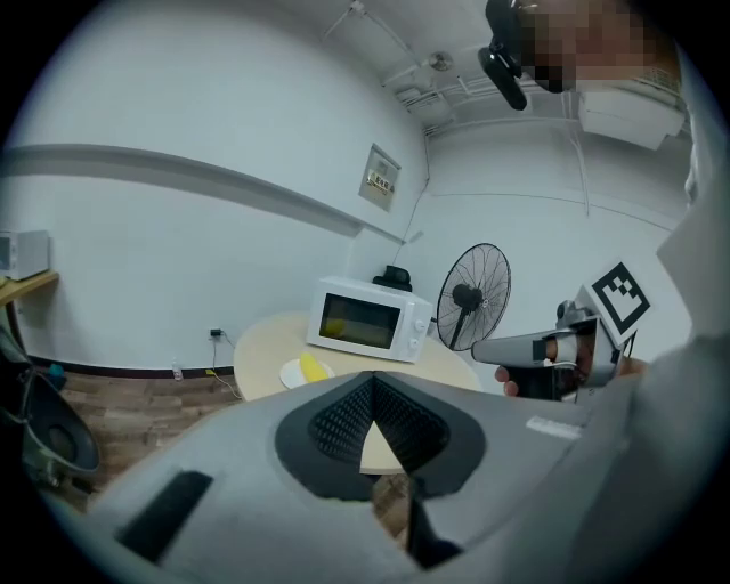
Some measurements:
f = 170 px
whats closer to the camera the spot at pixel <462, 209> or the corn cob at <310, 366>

corn cob at <310, 366>

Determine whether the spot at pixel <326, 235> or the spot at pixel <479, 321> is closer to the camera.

spot at pixel <479, 321>

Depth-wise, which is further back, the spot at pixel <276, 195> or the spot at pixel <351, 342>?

spot at pixel <276, 195>

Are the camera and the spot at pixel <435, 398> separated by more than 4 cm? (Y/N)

Y

